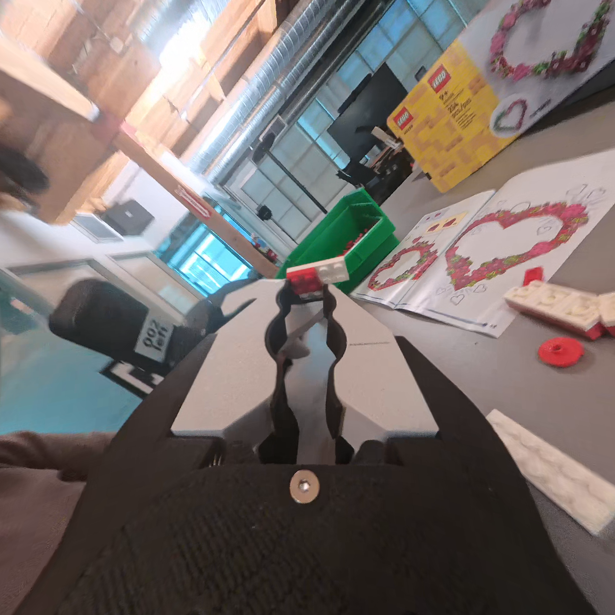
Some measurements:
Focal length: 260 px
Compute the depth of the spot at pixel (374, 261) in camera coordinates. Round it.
Its depth is about 0.4 m.

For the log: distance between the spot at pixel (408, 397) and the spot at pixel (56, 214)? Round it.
Straight line: 4.0 m.

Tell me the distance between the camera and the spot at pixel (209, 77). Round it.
3.5 m from the camera.

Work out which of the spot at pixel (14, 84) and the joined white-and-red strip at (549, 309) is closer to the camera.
Should be the joined white-and-red strip at (549, 309).

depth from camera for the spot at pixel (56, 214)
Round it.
The camera is 2.8 m from the spot at pixel (56, 214).

